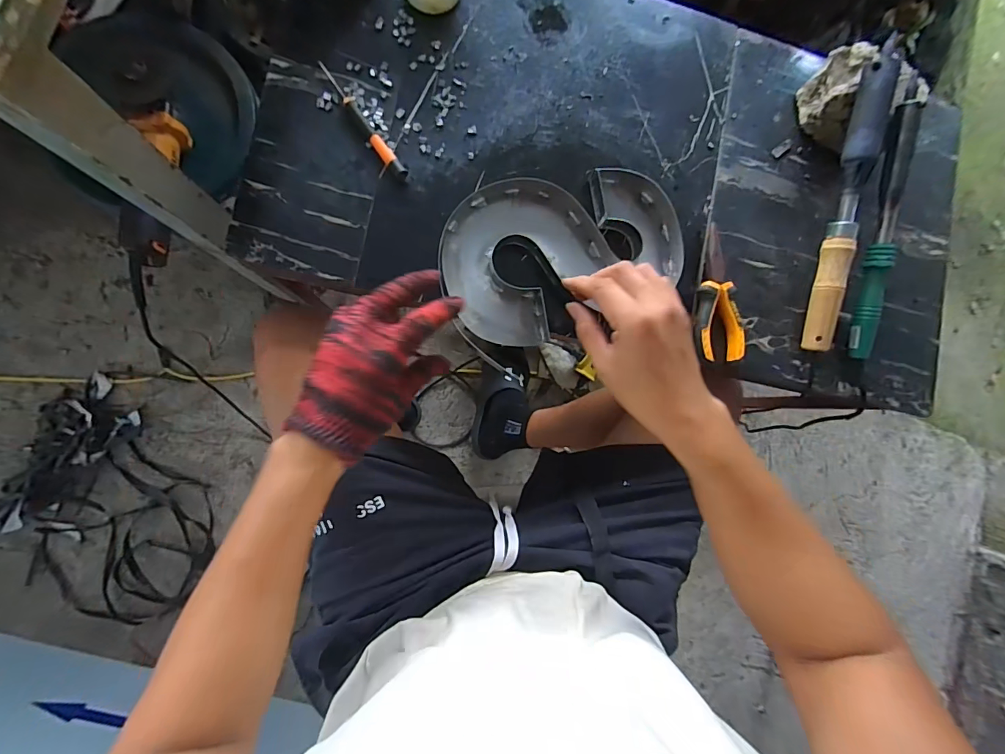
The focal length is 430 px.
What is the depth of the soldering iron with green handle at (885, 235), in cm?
47.3
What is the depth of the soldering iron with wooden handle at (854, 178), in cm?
46.5
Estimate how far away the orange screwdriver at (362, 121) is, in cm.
44.0
